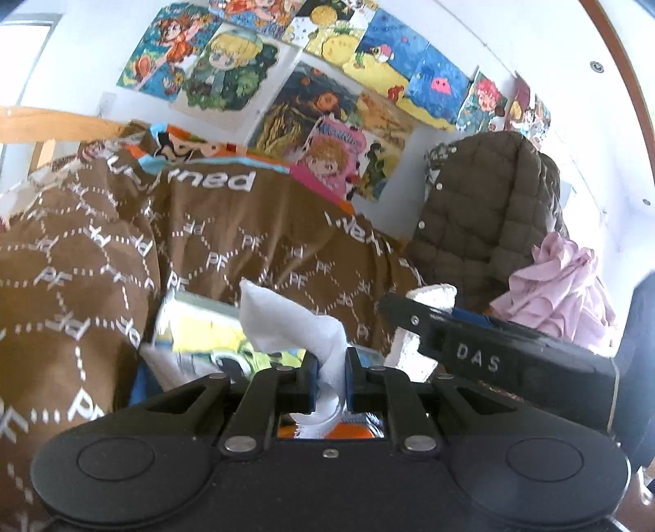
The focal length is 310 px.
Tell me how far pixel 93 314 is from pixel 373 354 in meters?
0.42

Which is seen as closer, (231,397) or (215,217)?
(231,397)

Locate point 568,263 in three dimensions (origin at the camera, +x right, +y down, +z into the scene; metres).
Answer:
(0.619, -0.050, 0.621)

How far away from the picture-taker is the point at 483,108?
1.12m

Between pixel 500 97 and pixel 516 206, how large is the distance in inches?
32.37

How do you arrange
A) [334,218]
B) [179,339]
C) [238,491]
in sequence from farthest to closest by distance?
1. [334,218]
2. [179,339]
3. [238,491]

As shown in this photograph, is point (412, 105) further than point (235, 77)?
Yes

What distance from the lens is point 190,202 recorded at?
0.48 metres

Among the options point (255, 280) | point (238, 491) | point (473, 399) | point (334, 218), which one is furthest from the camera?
point (334, 218)

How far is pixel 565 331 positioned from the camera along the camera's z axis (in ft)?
1.76

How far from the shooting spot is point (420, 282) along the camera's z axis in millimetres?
772

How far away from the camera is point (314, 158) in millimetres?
1011

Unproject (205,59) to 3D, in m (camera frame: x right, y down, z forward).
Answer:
(-0.424, -0.752, 0.764)

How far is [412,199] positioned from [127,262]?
43.74 inches

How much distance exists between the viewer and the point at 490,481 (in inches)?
1.72

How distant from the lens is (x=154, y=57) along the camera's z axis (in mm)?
697

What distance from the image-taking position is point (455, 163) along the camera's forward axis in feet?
2.88

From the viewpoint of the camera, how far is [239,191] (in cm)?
56.0

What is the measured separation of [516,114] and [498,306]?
1116mm

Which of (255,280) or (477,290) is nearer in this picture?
(255,280)

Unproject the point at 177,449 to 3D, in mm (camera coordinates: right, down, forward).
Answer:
(-33, 36, 53)

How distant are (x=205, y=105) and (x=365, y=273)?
0.78 metres

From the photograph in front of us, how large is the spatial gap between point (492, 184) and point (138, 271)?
91.2cm
